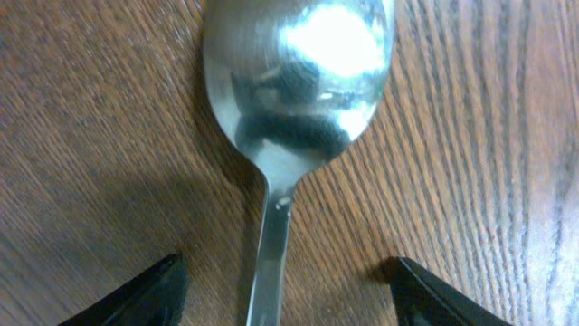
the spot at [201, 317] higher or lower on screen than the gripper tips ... lower
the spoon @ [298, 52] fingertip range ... 6.6 cm
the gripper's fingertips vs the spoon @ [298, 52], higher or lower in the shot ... lower
